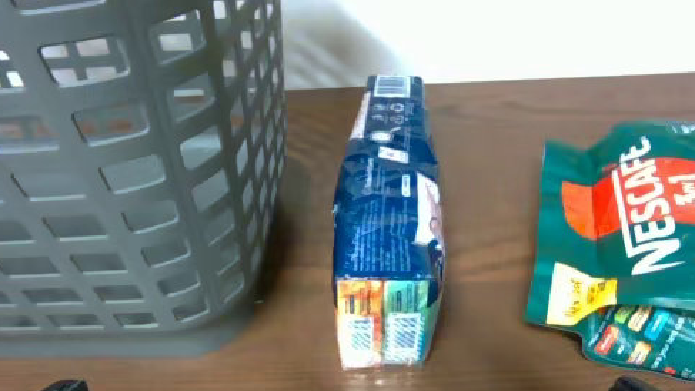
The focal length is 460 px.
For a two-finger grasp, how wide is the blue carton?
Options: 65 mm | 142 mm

65 mm

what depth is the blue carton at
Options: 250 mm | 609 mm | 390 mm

250 mm

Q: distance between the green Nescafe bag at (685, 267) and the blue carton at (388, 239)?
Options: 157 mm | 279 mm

157 mm

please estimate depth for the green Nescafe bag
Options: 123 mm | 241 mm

241 mm

